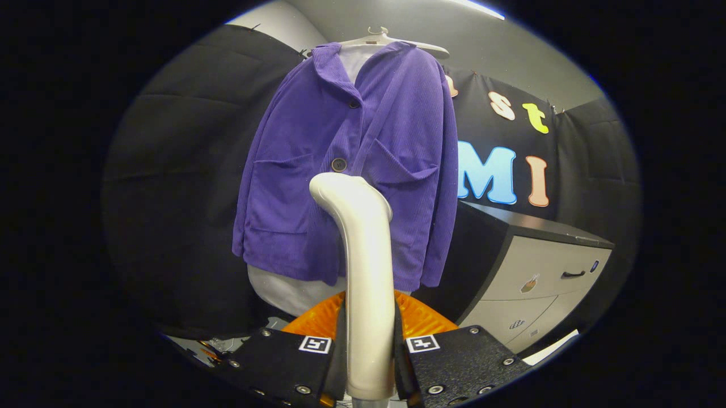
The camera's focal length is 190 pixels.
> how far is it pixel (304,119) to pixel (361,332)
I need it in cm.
About 33.8 centimeters, straight-line.
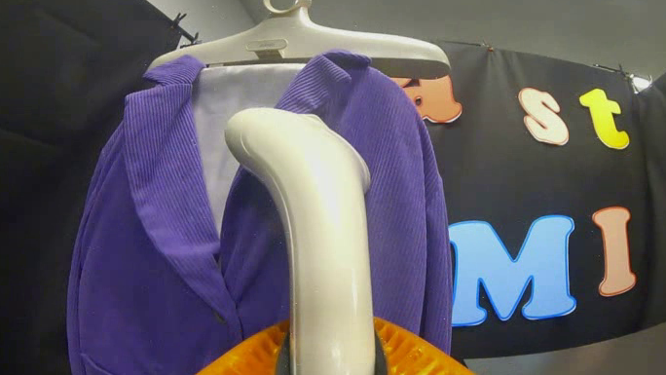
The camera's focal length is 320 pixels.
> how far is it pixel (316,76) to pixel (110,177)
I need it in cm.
About 22.3 centimeters, straight-line.
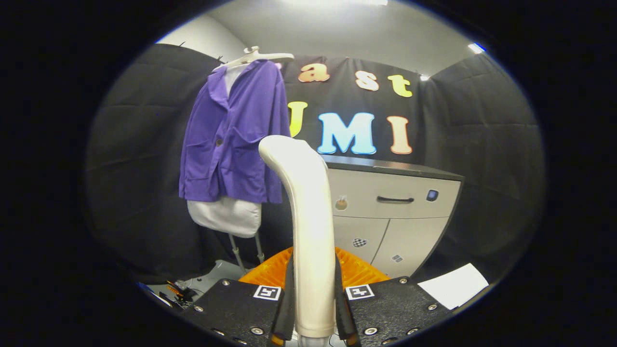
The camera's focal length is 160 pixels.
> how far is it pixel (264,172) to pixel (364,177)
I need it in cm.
About 27.8 centimeters, straight-line.
